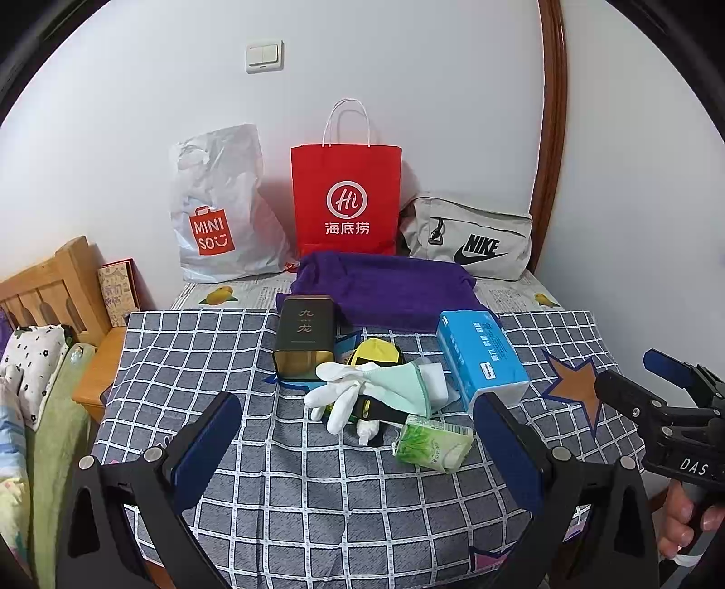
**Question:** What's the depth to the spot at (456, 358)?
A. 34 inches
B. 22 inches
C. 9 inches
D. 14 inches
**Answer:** D

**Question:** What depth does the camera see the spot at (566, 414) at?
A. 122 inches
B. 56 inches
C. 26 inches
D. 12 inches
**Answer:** D

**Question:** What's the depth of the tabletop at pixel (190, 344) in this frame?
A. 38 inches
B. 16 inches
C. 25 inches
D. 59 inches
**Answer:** B

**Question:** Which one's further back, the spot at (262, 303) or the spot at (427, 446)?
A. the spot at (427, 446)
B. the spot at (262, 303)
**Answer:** B

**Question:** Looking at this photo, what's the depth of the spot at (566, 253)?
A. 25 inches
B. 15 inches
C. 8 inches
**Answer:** A

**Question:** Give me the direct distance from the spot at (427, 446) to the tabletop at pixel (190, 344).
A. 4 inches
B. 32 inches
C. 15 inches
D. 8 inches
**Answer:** C

